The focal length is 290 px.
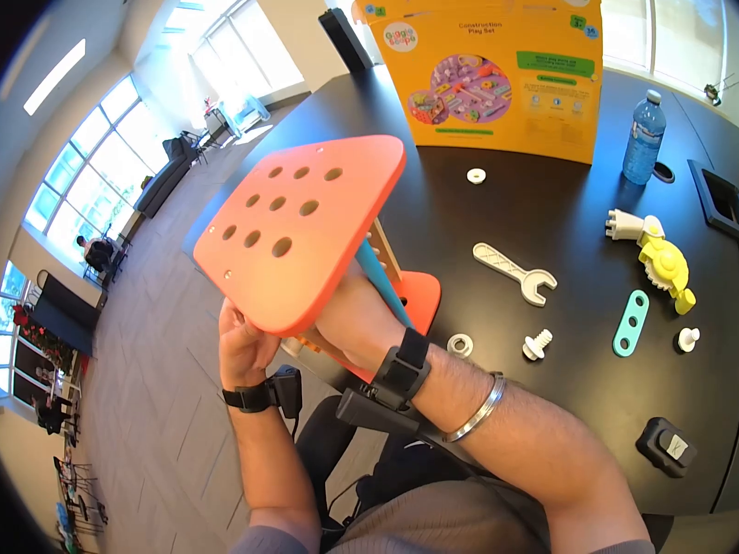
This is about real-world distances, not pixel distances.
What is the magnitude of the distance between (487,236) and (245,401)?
0.55 m

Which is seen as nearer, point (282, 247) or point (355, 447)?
point (282, 247)

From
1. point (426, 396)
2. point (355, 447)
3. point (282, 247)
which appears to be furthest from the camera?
point (355, 447)

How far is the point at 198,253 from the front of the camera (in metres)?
0.22

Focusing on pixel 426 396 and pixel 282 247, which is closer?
pixel 282 247

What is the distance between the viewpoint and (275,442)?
30.9cm

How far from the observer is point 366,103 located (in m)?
1.35

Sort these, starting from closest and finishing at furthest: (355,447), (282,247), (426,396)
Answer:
(282,247) → (426,396) → (355,447)

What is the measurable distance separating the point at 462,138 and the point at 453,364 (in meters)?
0.48

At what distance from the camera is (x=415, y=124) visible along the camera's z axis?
53.3 cm

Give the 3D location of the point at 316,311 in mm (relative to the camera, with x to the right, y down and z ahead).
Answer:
(-29, 19, 156)

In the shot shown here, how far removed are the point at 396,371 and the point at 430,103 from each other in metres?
0.49

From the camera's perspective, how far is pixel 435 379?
0.21 meters

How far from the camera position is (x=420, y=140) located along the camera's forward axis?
0.56m

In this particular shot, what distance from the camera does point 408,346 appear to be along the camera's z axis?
8.46 inches

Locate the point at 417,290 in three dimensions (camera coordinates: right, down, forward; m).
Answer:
(0.066, 0.019, 0.392)

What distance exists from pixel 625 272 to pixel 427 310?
0.38 metres

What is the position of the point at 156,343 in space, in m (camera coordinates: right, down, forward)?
(-1.924, 0.581, 1.965)

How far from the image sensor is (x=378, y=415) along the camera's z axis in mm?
221

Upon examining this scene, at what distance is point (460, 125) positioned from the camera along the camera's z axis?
483 mm

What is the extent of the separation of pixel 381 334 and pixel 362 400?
6.0cm

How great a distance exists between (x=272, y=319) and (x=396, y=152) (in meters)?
0.15
